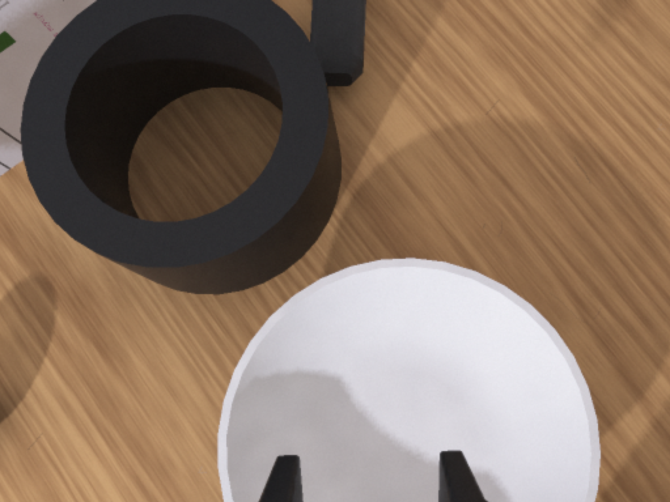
the plug @ (339, 39) lateral side vs the fingertips:
Left
end effector line-up move for the roll of tape @ (136, 81):
Left by 3.6 inches and up by 3.7 inches
the plug @ (339, 39) along-axis offset from the gripper tips:
5.6 inches
